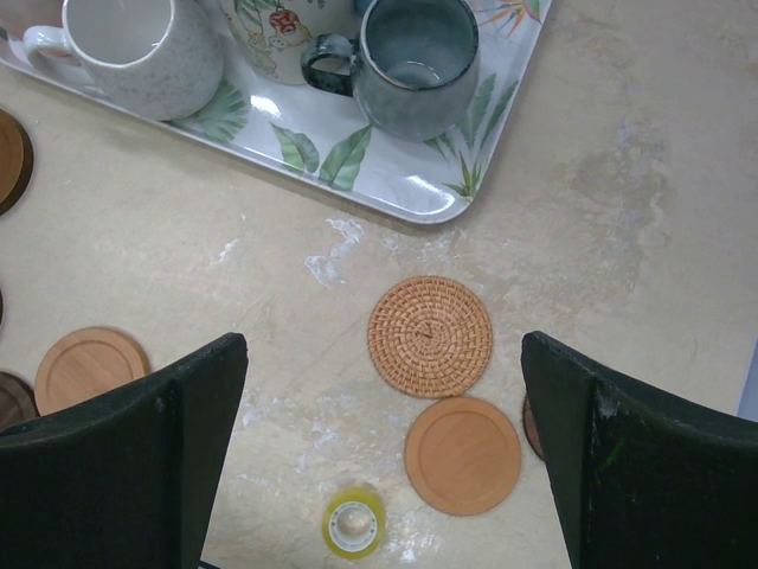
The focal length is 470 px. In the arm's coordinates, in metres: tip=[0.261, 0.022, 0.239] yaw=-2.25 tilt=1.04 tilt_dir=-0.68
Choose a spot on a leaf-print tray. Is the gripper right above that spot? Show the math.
Leaf-print tray: at (357, 154)
Where the gripper would land: (386, 352)
Error right in the picture ≈ -0.024 m
Error up in the picture ≈ 0.165 m
Picture right, in the arm's axes = (cos(yaw), sin(yaw)) = (cos(-2.25), sin(-2.25)) = (-0.628, -0.778)
Picture up, in the arm's axes = (-sin(yaw), cos(yaw)) = (0.778, -0.628)
Move = error right × picture right + error up × picture up = -0.024 × (-0.628, -0.778) + 0.165 × (0.778, -0.628) = (0.143, -0.085) m
Goal = tip + move = (0.261, 0.022) + (0.143, -0.085) = (0.404, -0.063) m
Distance to move = √(0.143² + (-0.085)²) = 0.166 m
Lined up (within 0.02 m)? 0.166 ≥ 0.02, so no
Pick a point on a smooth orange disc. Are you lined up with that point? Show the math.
Smooth orange disc: at (462, 454)
Where the gripper would land: (386, 352)
Error right in the picture ≈ 0.058 m
Error up in the picture ≈ -0.080 m
Picture right, in the arm's axes = (cos(yaw), sin(yaw)) = (cos(-2.25), sin(-2.25)) = (-0.628, -0.778)
Picture up, in the arm's axes = (-sin(yaw), cos(yaw)) = (0.778, -0.628)
Move = error right × picture right + error up × picture up = 0.058 × (-0.628, -0.778) + (-0.080) × (0.778, -0.628) = (-0.099, 0.005) m
Goal = tip + move = (0.261, 0.022) + (-0.099, 0.005) = (0.162, 0.027) m
Distance to move = √((-0.099)² + 0.005²) = 0.099 m
Lined up (within 0.02 m)? 0.099 ≥ 0.02, so no
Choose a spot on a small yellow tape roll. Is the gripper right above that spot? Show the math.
Small yellow tape roll: at (354, 522)
Where the gripper would land: (386, 352)
Error right in the picture ≈ -0.026 m
Error up in the picture ≈ -0.129 m
Picture right, in the arm's axes = (cos(yaw), sin(yaw)) = (cos(-2.25), sin(-2.25)) = (-0.628, -0.778)
Picture up, in the arm's axes = (-sin(yaw), cos(yaw)) = (0.778, -0.628)
Move = error right × picture right + error up × picture up = -0.026 × (-0.628, -0.778) + (-0.129) × (0.778, -0.628) = (-0.084, 0.101) m
Goal = tip + move = (0.261, 0.022) + (-0.084, 0.101) = (0.177, 0.123) m
Distance to move = √((-0.084)² + 0.101²) = 0.131 m
Lined up (within 0.02 m)? 0.131 ≥ 0.02, so no
